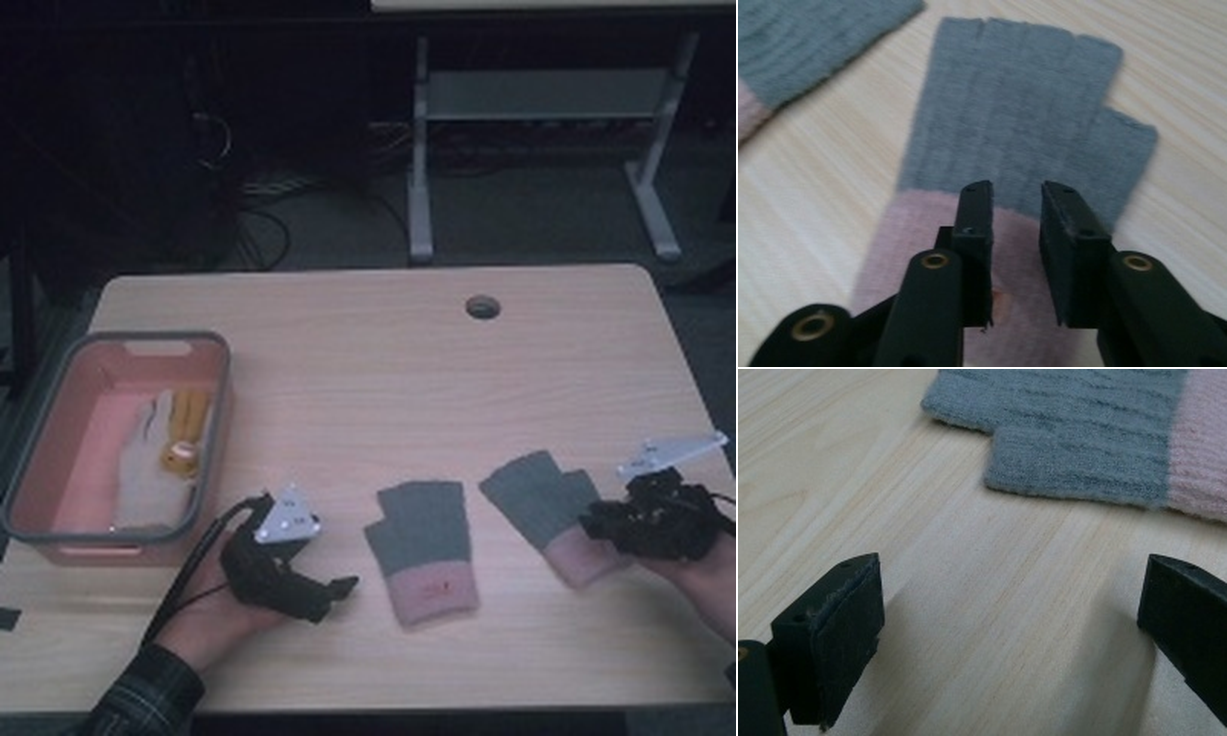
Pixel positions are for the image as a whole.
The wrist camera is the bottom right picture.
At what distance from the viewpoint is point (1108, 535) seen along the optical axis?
0.385 feet

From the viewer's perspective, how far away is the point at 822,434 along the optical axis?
0.14 meters

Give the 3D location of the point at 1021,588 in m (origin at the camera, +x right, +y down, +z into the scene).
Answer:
(0.013, 0.012, 0.108)

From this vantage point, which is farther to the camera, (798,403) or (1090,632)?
(798,403)

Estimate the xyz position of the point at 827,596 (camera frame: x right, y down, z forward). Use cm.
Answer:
(-3.1, 0.9, 6.7)

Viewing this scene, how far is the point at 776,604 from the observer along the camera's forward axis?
10.6 cm

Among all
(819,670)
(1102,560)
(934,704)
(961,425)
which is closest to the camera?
(819,670)

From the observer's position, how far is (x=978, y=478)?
0.13m

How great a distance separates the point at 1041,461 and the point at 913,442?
0.05m

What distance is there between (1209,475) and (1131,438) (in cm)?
3.0

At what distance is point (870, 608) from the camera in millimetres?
81

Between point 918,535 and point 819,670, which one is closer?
point 819,670

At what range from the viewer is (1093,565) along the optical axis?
112mm

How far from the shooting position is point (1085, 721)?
0.295ft

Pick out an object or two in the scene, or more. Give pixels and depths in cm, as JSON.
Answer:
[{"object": "glove", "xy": [1085, 438], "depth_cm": 12.6}]

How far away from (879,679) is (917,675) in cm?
1.1

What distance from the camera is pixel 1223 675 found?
65 mm

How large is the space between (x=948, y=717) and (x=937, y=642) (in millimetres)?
21
